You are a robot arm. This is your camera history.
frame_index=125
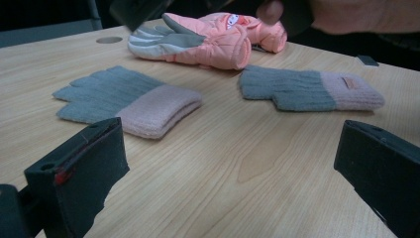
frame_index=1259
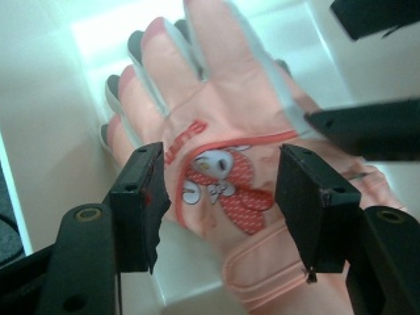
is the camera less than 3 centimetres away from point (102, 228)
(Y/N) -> N.
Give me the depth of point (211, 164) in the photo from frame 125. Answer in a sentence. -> Along the camera's viewing axis, point (211, 164) in the photo from frame 125 is 16.8 centimetres out.
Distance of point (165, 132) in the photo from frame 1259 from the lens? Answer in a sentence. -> In camera coordinates, point (165, 132) in the photo from frame 1259 has a depth of 12.1 centimetres.
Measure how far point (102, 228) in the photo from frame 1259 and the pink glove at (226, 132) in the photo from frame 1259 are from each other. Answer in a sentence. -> Measured point to point, point (102, 228) in the photo from frame 1259 and the pink glove at (226, 132) in the photo from frame 1259 are 5.8 centimetres apart.
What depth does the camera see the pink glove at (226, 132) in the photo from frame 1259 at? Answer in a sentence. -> The pink glove at (226, 132) in the photo from frame 1259 appears at a camera distance of 10.5 centimetres.
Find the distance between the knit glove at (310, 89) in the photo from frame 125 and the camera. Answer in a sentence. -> The depth of the knit glove at (310, 89) in the photo from frame 125 is 26.0 centimetres.
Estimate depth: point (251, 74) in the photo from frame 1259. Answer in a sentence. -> Measured from the camera, point (251, 74) in the photo from frame 1259 is 10.6 centimetres away.
